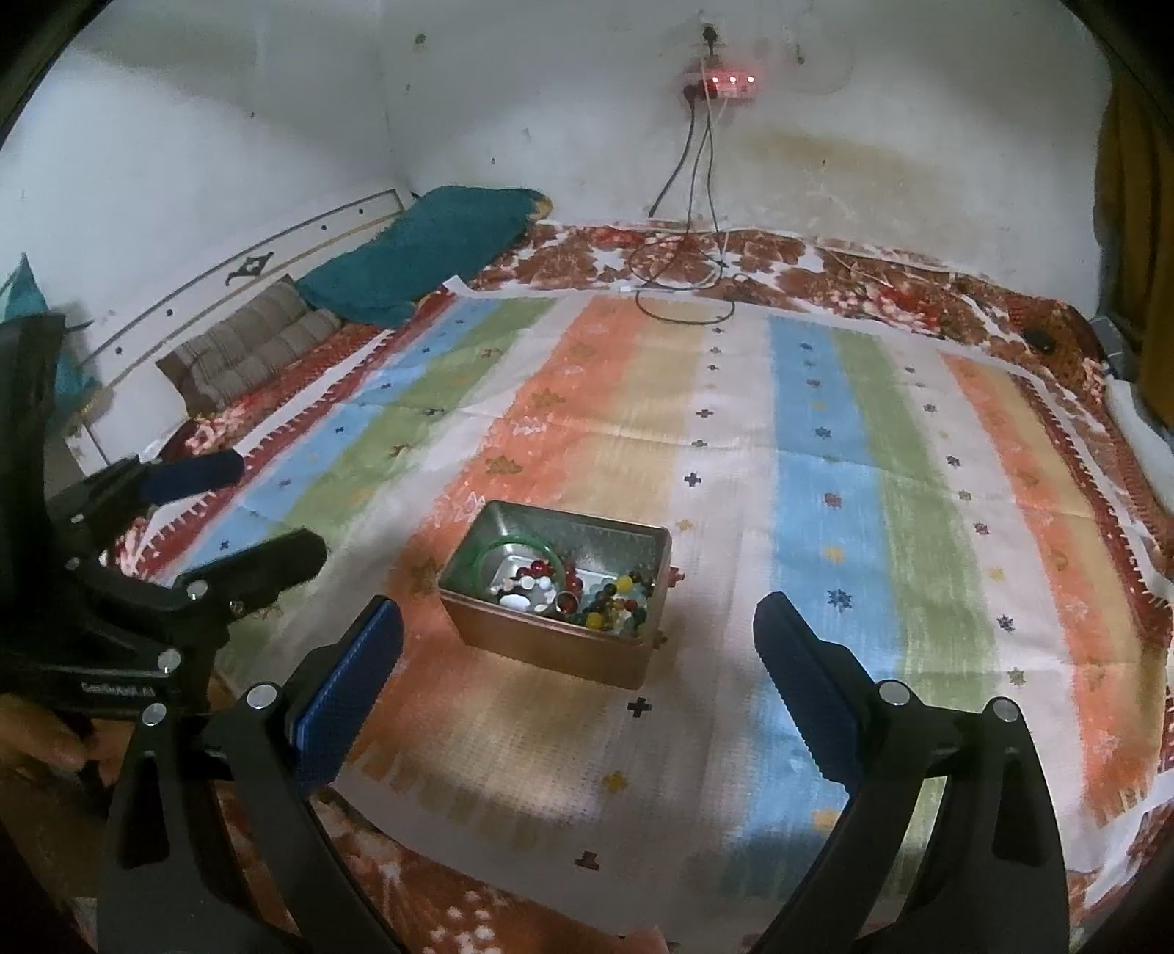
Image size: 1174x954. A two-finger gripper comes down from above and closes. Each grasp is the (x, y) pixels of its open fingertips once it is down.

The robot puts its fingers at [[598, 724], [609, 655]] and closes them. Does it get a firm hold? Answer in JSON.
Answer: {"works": false, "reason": "off_balance"}

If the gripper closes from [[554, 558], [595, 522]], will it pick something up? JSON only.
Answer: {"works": true}

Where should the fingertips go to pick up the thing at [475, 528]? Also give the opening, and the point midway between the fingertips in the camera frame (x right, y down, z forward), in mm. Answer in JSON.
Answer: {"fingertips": [[515, 674], [543, 609]], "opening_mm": 51, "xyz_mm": [-36, 103, 277]}

